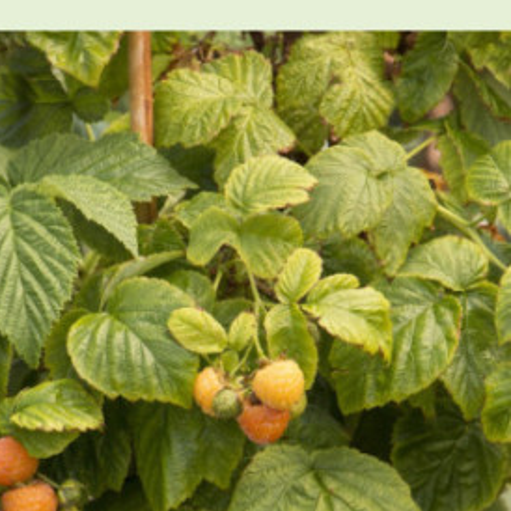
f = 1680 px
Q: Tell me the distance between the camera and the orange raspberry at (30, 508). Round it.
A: 64 cm.
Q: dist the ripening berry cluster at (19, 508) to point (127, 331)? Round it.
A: 8 cm.
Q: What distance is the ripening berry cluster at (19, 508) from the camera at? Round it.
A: 64 cm.
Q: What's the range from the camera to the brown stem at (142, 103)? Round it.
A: 71 cm.
